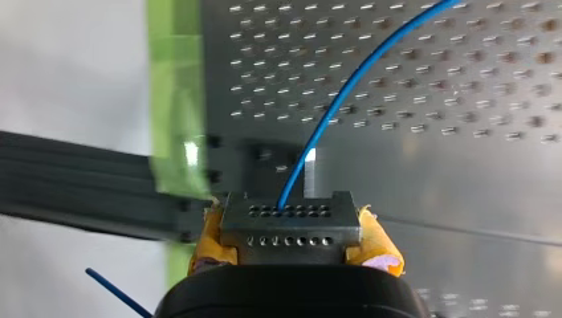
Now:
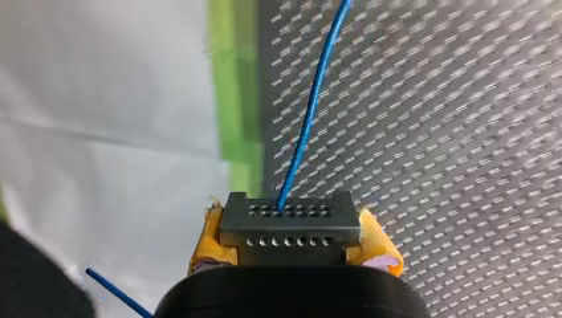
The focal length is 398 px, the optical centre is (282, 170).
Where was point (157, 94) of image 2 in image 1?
out of view
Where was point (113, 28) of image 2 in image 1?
[75, 279]
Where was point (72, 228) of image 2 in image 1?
out of view
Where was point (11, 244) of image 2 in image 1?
out of view
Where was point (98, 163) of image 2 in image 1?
out of view
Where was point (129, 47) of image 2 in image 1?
[87, 299]
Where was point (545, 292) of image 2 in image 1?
out of view
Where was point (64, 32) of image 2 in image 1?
[28, 268]
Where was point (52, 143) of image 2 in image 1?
out of view
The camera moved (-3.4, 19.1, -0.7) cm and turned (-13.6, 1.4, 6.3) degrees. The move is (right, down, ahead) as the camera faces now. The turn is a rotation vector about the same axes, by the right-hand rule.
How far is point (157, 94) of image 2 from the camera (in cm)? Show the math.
Match in image 1: out of view, so can't triangulate
Estimated depth ≈ 45.9 cm
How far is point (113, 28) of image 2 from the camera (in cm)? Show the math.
Match in image 1: (75, 279)
Lens distortion: small
Without the rotation = (75, 279) rotated by (13.6, -1.4, -6.3) degrees = (79, 204)
Parallax in y = 204 − 28 = 176 px
Pixels from centre = 204 − 170 = 34 px
Depth = (focal length × move down − pixels from centre × move ahead) / parallax = (398 × 19.1 − 34 × (-0.7)) / 176 = (7601.8 − (-23.8)) / 176 = 7625.6 / 176 = 43.3 cm
